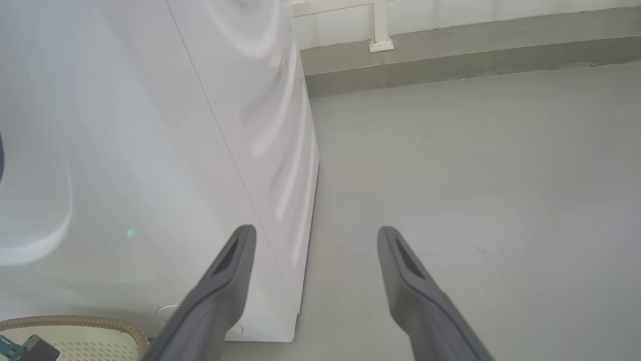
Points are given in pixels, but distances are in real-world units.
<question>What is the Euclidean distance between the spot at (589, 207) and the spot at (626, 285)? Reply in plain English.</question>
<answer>Straight line: 139 millimeters.</answer>
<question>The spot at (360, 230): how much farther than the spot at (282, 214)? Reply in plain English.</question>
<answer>Estimated 146 millimeters.</answer>
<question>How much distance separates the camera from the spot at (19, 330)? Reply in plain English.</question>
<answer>333 millimeters or so.</answer>
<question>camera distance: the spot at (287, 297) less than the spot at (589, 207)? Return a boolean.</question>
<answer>true</answer>
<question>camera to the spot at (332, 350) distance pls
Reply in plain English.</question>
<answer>Estimated at 381 millimeters.</answer>
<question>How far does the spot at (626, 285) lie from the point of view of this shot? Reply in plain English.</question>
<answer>Close to 381 millimeters.</answer>
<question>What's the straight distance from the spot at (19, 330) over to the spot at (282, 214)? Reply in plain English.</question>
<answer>It's about 348 millimeters.</answer>
